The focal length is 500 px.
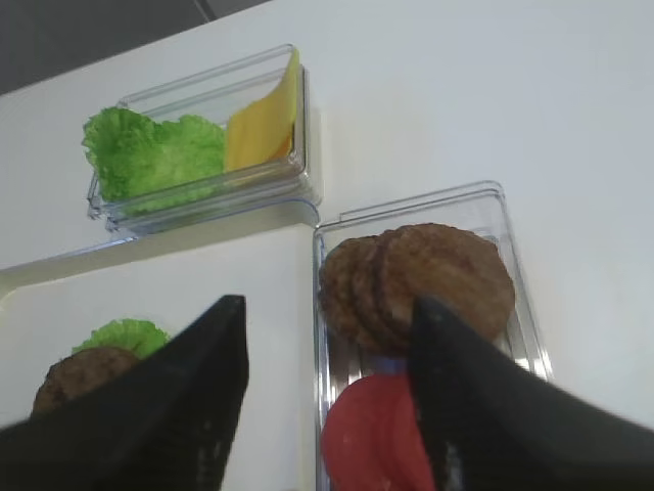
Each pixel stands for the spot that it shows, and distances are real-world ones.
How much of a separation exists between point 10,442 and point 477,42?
1.625 ft

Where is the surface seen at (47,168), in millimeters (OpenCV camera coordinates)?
(-338, -74, 602)

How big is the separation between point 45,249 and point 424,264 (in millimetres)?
413

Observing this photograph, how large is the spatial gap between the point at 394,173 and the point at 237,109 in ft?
0.575

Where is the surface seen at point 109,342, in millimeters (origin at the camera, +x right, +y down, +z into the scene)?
(-178, 90, 406)

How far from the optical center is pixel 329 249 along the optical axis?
35.4 cm

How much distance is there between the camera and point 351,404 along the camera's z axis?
11.71 inches

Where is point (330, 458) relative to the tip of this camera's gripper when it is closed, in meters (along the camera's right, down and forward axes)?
(0.001, 0.102, 0.156)

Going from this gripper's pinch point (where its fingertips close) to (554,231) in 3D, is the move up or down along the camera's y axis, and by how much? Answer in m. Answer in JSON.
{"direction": "up", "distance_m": 0.024}

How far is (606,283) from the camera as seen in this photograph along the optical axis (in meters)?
0.326

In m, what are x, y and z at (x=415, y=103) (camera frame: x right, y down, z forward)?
(0.079, -0.116, 0.460)

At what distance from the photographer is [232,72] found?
0.482 metres

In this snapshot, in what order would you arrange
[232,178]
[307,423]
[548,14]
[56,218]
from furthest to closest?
1. [56,218]
2. [548,14]
3. [232,178]
4. [307,423]

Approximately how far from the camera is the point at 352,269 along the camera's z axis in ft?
1.098

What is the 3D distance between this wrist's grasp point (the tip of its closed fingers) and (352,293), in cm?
20.4

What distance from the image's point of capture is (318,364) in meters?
0.311

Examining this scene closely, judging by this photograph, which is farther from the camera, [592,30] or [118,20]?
[118,20]

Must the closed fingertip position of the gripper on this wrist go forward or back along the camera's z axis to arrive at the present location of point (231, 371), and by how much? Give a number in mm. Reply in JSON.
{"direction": "back", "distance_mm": 18}

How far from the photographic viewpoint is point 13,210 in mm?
580

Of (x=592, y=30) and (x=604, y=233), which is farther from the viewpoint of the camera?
(x=592, y=30)

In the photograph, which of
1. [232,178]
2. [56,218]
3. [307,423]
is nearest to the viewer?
[307,423]

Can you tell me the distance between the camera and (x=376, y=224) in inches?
13.84

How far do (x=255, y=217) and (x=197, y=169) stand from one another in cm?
8.3

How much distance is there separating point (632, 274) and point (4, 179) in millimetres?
670

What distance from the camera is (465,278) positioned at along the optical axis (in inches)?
12.48

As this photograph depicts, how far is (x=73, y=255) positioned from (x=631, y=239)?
0.463 meters

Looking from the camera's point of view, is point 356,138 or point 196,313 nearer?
point 196,313
